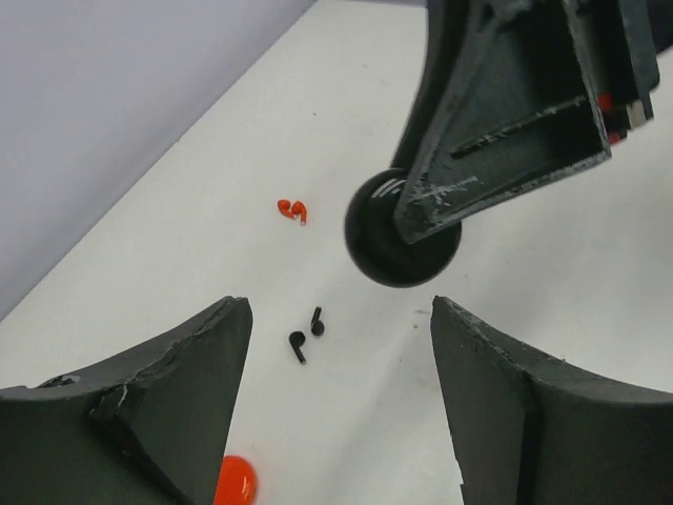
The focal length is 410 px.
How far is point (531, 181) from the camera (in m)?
0.152
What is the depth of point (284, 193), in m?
0.525
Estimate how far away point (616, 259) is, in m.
0.380
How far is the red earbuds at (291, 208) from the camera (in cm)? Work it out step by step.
True size ~ 4.0 cm
Endpoints: (277, 202), (306, 215)
Size in pixels = sqrt((306 - 277)**2 + (215 - 202)**2) = 32 px
Depth = focal length * true size / size in pixels = 410 * 4.0 / 32 = 51.2 cm
